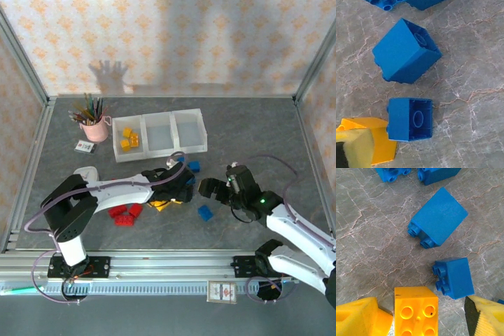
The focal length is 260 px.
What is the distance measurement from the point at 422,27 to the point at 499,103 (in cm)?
9.5

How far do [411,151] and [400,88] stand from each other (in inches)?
2.20

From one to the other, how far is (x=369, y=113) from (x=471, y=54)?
11.7cm

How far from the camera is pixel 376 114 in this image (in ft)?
0.807

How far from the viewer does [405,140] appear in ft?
0.604

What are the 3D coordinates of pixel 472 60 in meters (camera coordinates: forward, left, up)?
(0.193, -0.040, 0.018)

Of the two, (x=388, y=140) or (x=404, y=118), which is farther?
(x=388, y=140)

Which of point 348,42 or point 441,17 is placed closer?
point 441,17

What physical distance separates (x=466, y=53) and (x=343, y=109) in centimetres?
14.8

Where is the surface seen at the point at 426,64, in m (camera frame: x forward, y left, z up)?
(0.208, -0.005, 0.016)

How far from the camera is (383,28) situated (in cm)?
25.1

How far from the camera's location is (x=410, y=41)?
0.189m

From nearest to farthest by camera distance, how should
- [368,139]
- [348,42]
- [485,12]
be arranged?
[368,139] < [485,12] < [348,42]

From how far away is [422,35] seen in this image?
0.686 feet

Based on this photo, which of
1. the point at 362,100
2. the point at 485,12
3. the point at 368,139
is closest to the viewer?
the point at 368,139

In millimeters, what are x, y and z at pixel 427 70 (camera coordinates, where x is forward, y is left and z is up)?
(217, -7, 11)

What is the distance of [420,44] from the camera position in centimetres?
19.2

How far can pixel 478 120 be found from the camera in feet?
0.608

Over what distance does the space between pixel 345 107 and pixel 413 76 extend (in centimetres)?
9.7

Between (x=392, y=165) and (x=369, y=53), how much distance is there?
4.34 inches

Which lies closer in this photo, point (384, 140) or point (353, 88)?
point (384, 140)

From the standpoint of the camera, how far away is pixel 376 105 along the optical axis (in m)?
0.247

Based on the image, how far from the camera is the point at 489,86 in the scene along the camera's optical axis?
0.183 meters
